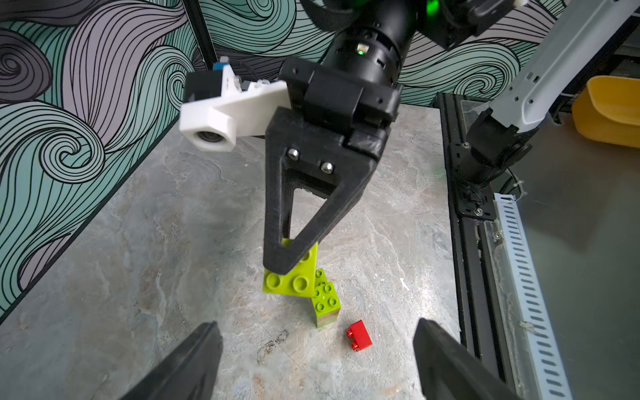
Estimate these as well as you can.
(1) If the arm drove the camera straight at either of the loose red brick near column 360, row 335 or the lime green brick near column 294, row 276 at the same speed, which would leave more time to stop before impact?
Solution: the loose red brick
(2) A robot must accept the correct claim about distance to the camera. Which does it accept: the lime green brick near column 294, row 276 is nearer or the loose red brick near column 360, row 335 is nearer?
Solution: the lime green brick is nearer
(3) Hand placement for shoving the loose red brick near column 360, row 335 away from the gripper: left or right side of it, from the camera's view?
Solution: left
